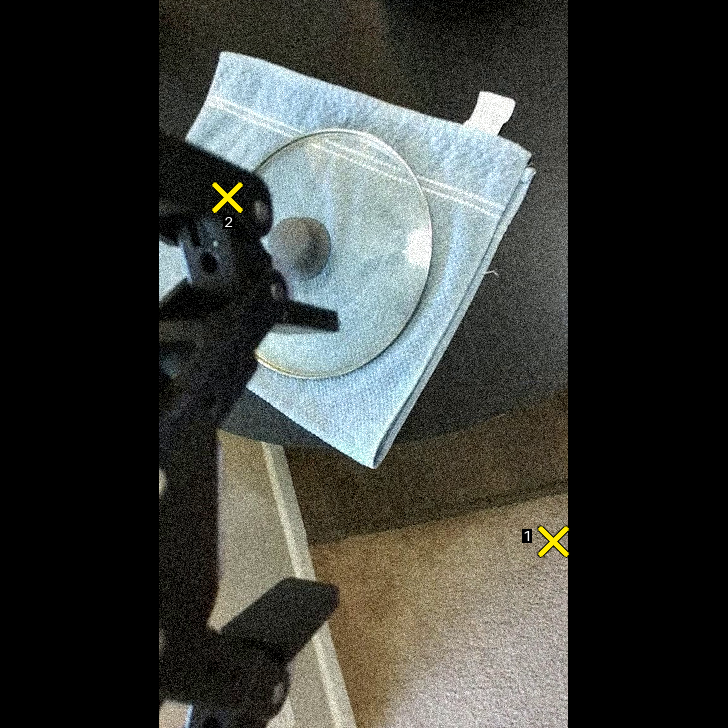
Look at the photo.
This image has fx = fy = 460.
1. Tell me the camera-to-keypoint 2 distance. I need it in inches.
Roughly 3.8 inches.
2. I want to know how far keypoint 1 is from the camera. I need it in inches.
Roughly 44.8 inches.
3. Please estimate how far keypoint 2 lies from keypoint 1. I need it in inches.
Roughly 49.4 inches.
